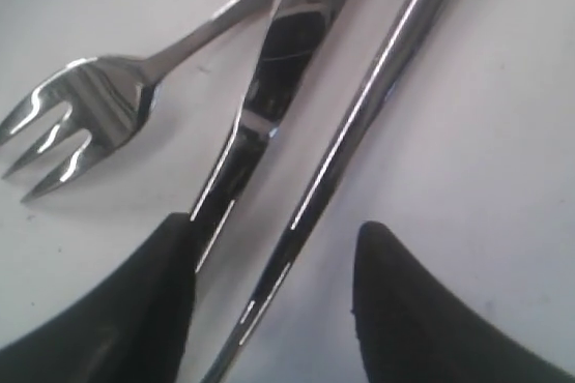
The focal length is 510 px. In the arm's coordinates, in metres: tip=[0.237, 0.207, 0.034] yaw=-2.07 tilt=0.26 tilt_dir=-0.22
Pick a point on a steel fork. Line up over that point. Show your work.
Steel fork: at (82, 115)
Spot straight below the gripper: (280, 251)
Offset right in the image: about -0.058 m
Offset up in the image: about 0.037 m
Image right, in the arm's axes = (cos(yaw), sin(yaw)) = (cos(-2.07), sin(-2.07)) = (-0.479, -0.878)
Image up, in the arm's axes = (-sin(yaw), cos(yaw)) = (0.878, -0.479)
Move = offset right * image right + offset up * image up = -0.058 * (-0.479, -0.878) + 0.037 * (0.878, -0.479) = (0.060, 0.033) m
Target = tip + move = (0.237, 0.207) + (0.060, 0.033) = (0.297, 0.240) m
Length of the move = sqrt(0.060^2 + 0.033^2) = 0.068 m
Lined up before the move (within 0.02 m)? 0.068 >= 0.02, so no
